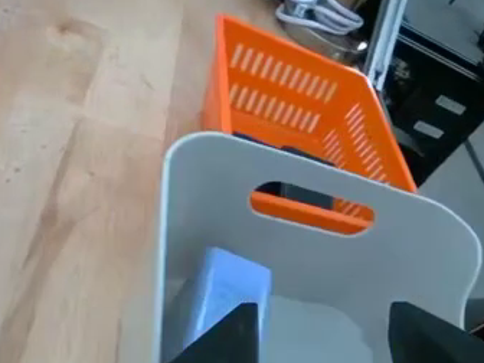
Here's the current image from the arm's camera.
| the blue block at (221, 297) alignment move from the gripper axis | 0.031 m to the left, then 0.021 m down. |
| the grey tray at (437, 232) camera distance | 0.193 m. |
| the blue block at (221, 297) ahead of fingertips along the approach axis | 0.052 m. |
